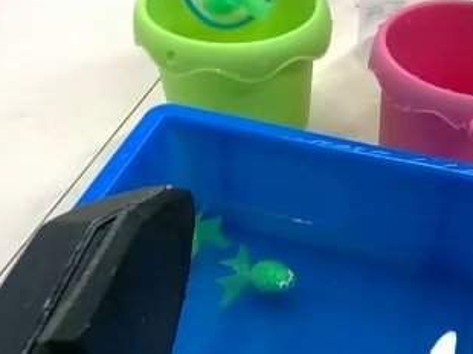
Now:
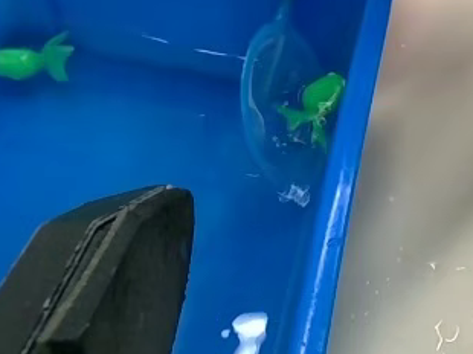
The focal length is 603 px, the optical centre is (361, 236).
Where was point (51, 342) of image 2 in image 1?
on the gripper
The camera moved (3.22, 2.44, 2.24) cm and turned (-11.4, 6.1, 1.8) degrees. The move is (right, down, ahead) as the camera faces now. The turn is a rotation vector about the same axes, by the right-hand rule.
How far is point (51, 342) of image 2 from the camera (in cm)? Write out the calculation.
Match in image 1: it moves with the camera, so can't triangulate
Depth by eye ≈ 5.7 cm
